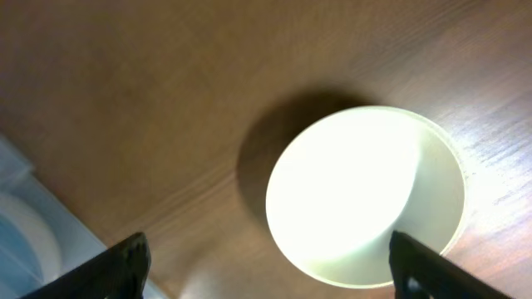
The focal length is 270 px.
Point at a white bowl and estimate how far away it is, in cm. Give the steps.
Pixel: (366, 178)
Edge pixels: (278, 246), (451, 145)
Size in pixels = sqrt((451 - 278)**2 + (246 - 145)**2) = 200 px
Actual size ~ 22.0 cm
Depth = focal length * actual size / size in pixels = 270 * 22.0 / 200 = 29.7 cm
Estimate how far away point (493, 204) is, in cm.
31.3
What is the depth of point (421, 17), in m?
0.271
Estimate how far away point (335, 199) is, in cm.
32.7
